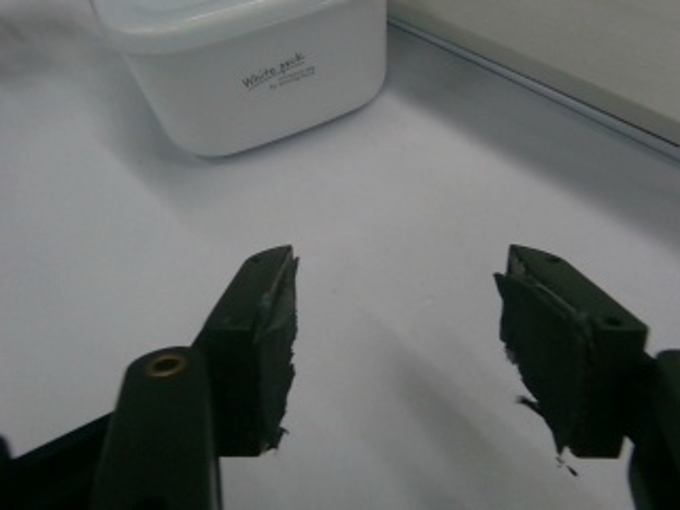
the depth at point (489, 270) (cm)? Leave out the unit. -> 16.2
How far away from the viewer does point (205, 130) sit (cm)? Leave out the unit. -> 19.0
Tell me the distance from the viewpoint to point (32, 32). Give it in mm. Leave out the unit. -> 291
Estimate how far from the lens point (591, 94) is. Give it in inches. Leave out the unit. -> 7.5
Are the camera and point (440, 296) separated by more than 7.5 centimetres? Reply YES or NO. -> YES
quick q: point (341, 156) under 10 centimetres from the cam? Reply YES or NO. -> NO
